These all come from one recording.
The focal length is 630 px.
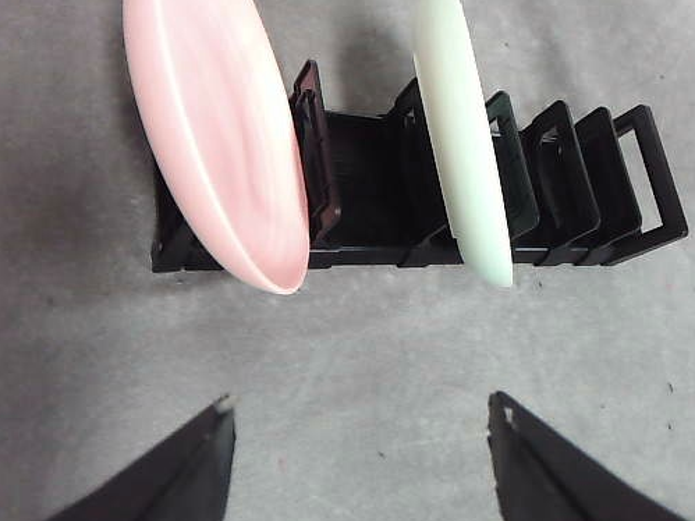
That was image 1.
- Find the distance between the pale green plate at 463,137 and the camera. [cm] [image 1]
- approx. 33.2 cm
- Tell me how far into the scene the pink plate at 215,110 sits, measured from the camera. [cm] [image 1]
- approx. 35.2 cm
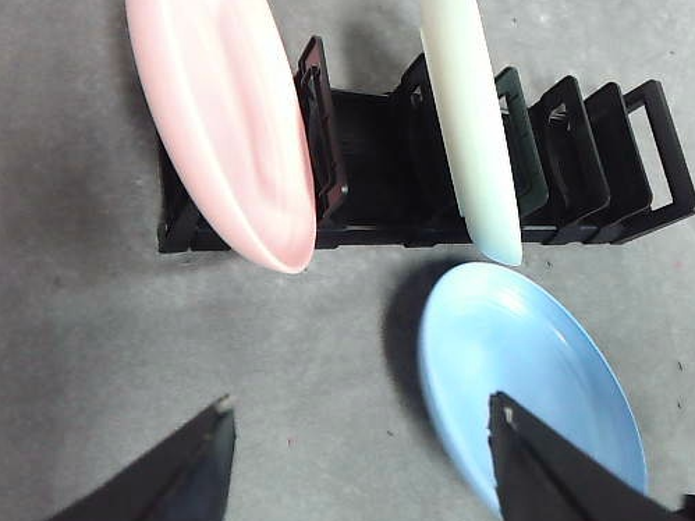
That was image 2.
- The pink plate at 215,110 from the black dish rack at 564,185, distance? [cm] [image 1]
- approx. 29.6 cm
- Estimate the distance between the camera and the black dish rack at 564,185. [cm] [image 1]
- approx. 51.0 cm
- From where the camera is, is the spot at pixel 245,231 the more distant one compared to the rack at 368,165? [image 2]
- no
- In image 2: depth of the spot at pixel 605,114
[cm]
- approx. 50.6 cm
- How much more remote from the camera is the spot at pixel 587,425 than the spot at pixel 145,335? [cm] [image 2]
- approx. 9.4 cm
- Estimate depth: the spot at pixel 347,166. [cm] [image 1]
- approx. 46.2 cm
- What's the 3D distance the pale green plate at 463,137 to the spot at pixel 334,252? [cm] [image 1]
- approx. 12.7 cm
